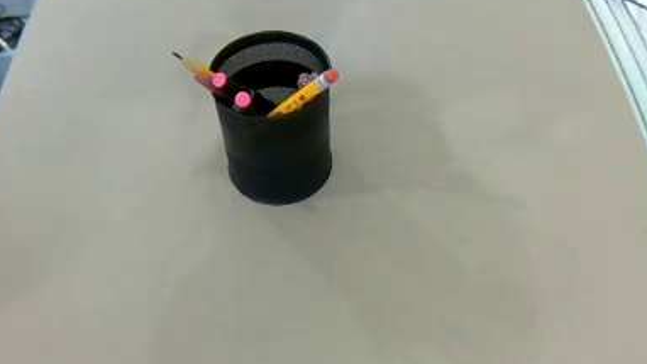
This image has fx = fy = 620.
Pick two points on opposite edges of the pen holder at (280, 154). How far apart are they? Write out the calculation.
Actual size ≈ 12.5 cm
Edge pixels: (266, 33), (288, 201)
Size in the image = √((288 - 266)² + (201 - 33)²) = 169 px
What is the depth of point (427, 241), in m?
0.433
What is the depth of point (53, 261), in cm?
46.8
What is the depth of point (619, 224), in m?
0.417
